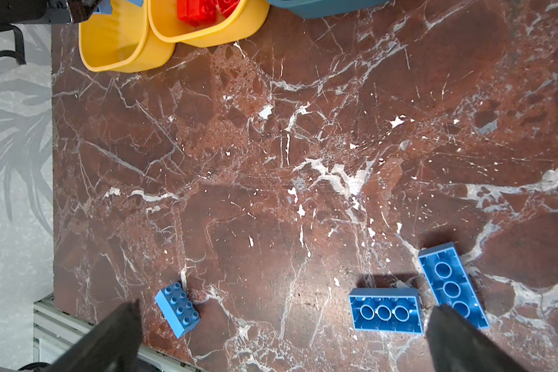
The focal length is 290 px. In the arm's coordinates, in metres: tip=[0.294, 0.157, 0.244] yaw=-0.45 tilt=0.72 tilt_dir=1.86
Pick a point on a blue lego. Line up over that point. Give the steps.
Blue lego: at (451, 285)
Where the gripper would land: (393, 210)
Error right in the picture ≈ 0.049 m
Error up in the picture ≈ -0.056 m
Picture right, in the arm's axes = (cos(yaw), sin(yaw)) = (cos(-0.45), sin(-0.45)) = (0.900, -0.435)
Picture up, in the arm's axes = (-sin(yaw), cos(yaw)) = (0.435, 0.900)
Move = error right · picture right + error up · picture up = 0.049 · (0.900, -0.435) + (-0.056) · (0.435, 0.900) = (0.020, -0.072) m
Target = tip + move = (0.294, 0.157) + (0.020, -0.072) = (0.314, 0.085) m
Distance to move = √(0.020² + (-0.072)²) = 0.075 m
Lined up to begin with (within 0.02 m)? 0.075 ≥ 0.02, so no
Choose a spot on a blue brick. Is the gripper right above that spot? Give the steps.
Blue brick: at (179, 312)
Where the gripper would land: (393, 210)
Error right in the picture ≈ -0.278 m
Error up in the picture ≈ -0.147 m
Picture right, in the arm's axes = (cos(yaw), sin(yaw)) = (cos(-0.45), sin(-0.45)) = (0.900, -0.435)
Picture up, in the arm's axes = (-sin(yaw), cos(yaw)) = (0.435, 0.900)
Move = error right · picture right + error up · picture up = -0.278 · (0.900, -0.435) + (-0.147) · (0.435, 0.900) = (-0.314, -0.011) m
Target = tip + move = (0.294, 0.157) + (-0.314, -0.011) = (-0.020, 0.146) m
Distance to move = √((-0.314)² + (-0.011)²) = 0.314 m
Lined up (within 0.02 m)? 0.314 ≥ 0.02, so no
